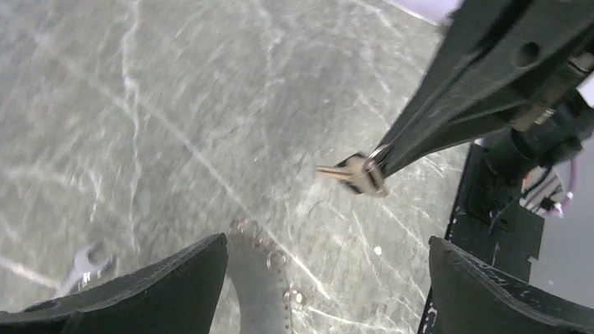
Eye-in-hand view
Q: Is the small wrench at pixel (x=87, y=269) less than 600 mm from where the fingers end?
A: yes
